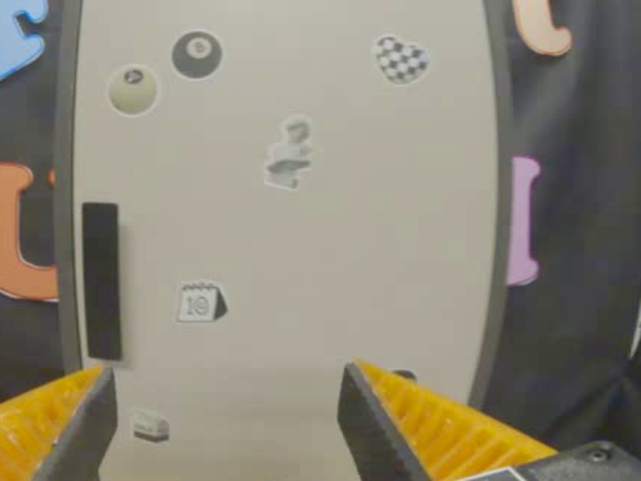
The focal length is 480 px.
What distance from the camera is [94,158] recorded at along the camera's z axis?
36.6 cm

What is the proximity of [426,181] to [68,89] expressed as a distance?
0.322m

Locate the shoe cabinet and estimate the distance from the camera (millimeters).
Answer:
(288, 208), 389 millimeters

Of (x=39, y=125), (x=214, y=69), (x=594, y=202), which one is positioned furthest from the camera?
(x=594, y=202)

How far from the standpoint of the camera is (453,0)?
1.226 feet

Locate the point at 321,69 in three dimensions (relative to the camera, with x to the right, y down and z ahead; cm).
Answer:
(0.5, -16.1, 37.3)

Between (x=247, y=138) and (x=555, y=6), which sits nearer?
(x=247, y=138)

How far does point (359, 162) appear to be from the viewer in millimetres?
388

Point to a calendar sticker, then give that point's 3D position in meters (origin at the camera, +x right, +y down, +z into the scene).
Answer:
(201, 302), at (-0.099, 0.061, 0.395)

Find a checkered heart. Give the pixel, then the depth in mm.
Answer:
(399,60), 378 mm

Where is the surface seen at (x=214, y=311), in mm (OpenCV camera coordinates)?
(-88, 70, 397)

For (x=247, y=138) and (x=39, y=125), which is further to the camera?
(x=39, y=125)

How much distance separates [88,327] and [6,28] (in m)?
0.849

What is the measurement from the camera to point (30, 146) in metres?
0.788

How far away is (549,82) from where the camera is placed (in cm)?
94.6

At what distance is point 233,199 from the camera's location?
383mm

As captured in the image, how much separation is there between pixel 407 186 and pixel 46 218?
0.696 m

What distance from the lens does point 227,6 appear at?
0.358 m

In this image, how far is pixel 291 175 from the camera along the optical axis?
0.385 m

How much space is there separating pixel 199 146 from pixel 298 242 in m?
0.122
